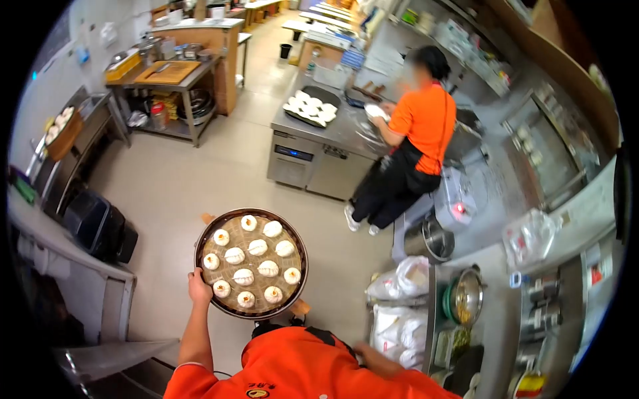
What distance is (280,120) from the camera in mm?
1167

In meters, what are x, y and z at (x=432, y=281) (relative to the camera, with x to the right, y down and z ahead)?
(0.637, 0.493, 0.941)

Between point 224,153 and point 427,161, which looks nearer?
point 427,161

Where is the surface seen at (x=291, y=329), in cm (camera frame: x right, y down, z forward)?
(-8.9, 45.2, 56.8)

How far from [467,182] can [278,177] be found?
1.530 m

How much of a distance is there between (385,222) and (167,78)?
2.270 metres

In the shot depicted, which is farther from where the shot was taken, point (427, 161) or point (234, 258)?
point (427, 161)

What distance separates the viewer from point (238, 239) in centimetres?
75.2

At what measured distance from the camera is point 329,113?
126.9 centimetres

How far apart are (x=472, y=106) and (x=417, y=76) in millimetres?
874

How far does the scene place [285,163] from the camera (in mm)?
1458

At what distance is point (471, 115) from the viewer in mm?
1440

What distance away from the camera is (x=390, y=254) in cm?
181.8

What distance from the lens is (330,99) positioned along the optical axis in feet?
4.456

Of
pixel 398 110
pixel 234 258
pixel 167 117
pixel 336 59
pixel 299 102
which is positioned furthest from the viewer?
pixel 167 117

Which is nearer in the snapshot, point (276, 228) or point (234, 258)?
point (234, 258)

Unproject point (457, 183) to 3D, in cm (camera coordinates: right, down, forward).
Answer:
(104.8, -7.9, 128.6)

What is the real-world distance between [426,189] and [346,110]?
75.8 cm

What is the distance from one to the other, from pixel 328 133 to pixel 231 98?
4.830ft

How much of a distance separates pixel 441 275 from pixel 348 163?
997 mm

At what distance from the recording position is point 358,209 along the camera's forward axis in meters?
1.708

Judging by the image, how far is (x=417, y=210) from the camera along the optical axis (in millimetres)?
1652

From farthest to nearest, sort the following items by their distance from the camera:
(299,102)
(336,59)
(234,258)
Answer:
(336,59)
(299,102)
(234,258)
